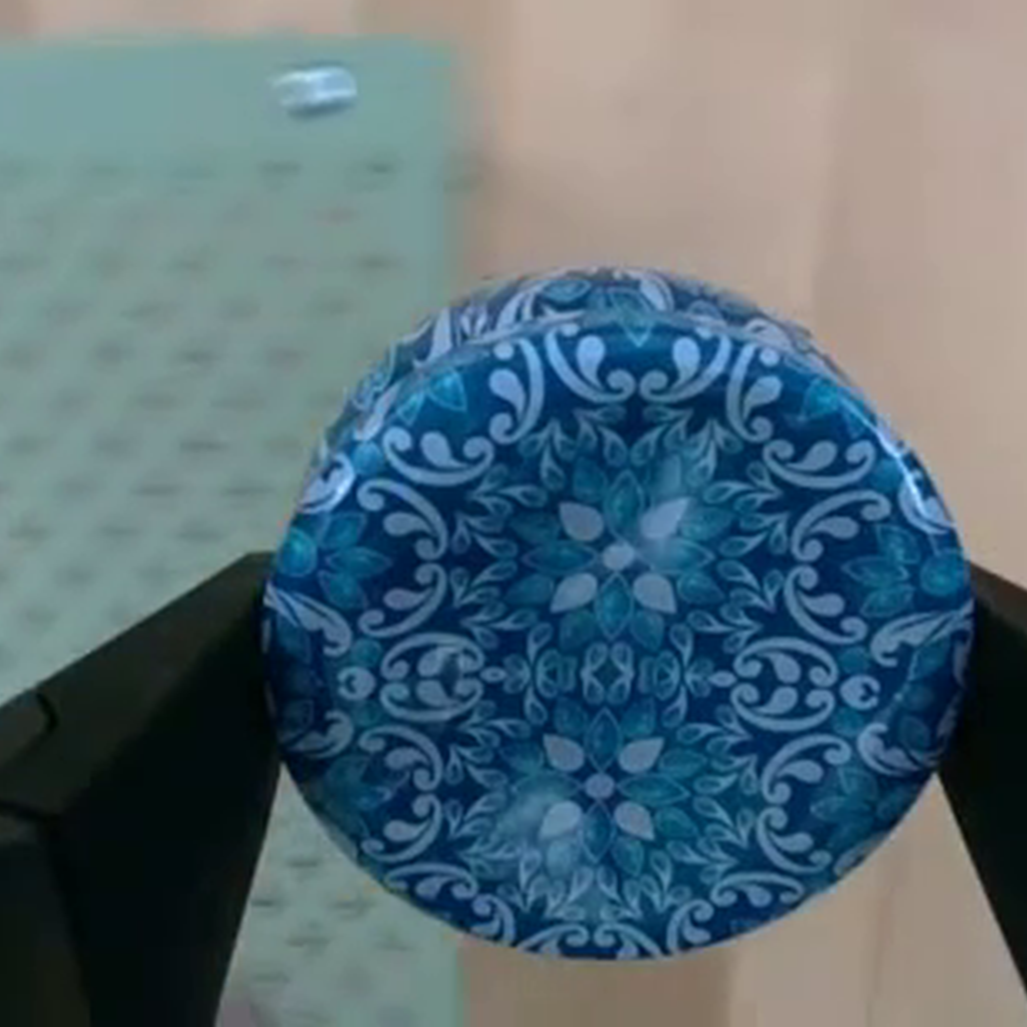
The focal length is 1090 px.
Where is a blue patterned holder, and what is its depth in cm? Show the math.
Location: (618, 595)
Endpoints: (302, 501), (945, 742)
Size in the image = √((945 - 302)² + (742 - 501)²) = 687 px
True size ≈ 5.7 cm
Depth = focal length · true size / size in the image = 1090 · 5.7 / 687 = 9.0 cm
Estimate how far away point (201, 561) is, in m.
0.195
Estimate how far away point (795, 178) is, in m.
0.315
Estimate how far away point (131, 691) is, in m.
0.074
